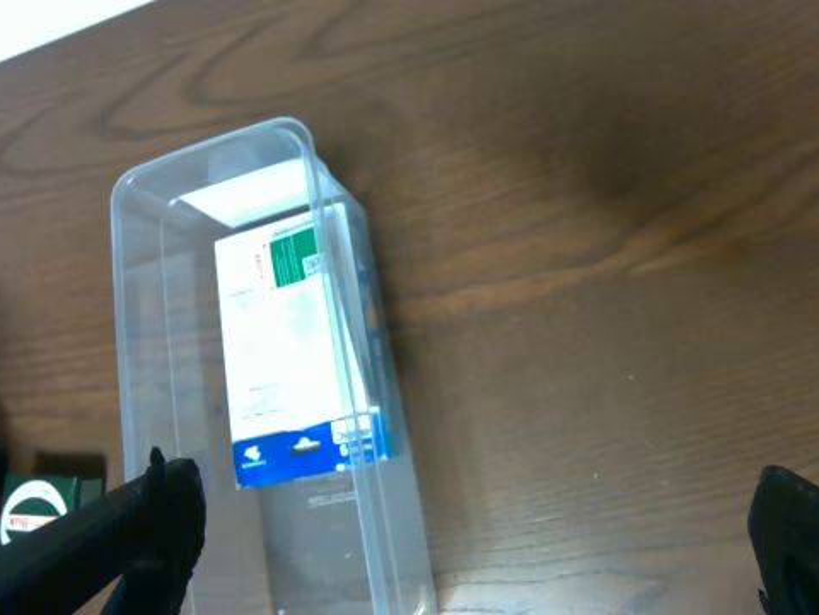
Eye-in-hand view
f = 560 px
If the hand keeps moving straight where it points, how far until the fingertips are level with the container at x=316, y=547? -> Approx. 0.19 m.
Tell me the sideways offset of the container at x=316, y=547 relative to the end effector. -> About 0.11 m to the left, I think.
